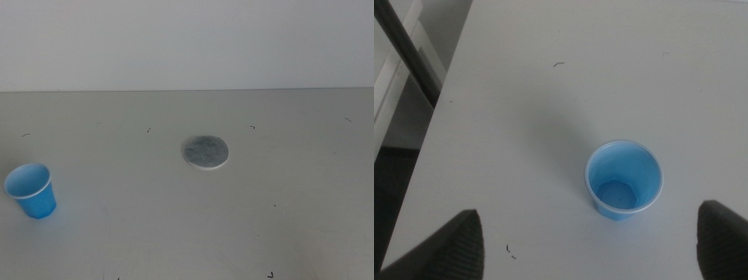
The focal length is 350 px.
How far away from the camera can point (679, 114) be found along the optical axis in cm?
44.2

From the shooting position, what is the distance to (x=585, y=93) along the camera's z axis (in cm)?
46.6

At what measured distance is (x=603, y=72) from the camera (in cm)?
48.2

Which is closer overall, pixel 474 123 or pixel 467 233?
pixel 467 233

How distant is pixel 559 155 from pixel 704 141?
17.7 cm

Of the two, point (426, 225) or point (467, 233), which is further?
point (426, 225)

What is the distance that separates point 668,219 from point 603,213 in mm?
73

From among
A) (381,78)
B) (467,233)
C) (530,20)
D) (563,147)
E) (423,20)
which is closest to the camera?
(467,233)

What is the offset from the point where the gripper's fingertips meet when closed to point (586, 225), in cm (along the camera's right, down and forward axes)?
(1.6, 6.2, 26.2)

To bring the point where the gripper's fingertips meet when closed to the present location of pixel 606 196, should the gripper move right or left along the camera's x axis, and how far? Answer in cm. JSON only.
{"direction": "right", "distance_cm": 3.9}

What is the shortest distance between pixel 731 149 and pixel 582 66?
0.22 metres

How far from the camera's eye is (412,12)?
0.54 meters

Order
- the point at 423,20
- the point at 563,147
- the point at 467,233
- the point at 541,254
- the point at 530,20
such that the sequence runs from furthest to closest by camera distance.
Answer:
the point at 423,20 → the point at 530,20 → the point at 563,147 → the point at 541,254 → the point at 467,233

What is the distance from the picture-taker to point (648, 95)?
1.501ft

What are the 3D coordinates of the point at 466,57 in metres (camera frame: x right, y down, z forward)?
(-0.132, -0.115, 0.506)

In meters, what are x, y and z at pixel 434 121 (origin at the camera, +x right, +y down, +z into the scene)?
(-0.159, -0.023, 0.456)

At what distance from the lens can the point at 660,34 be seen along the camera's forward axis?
51.1cm

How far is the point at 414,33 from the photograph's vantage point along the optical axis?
551 mm

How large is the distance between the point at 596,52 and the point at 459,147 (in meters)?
0.23

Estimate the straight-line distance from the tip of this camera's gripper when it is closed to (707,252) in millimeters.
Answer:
36

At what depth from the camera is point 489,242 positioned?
0.38 metres

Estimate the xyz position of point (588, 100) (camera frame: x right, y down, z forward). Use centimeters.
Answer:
(3.6, -5.3, 46.0)

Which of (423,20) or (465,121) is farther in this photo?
(423,20)

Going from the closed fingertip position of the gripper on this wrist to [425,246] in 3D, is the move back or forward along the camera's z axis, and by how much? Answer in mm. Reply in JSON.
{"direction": "back", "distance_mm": 26}

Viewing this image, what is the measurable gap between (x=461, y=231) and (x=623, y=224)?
30.1 centimetres

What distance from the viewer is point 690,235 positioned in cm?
37.0

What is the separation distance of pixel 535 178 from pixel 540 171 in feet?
0.03
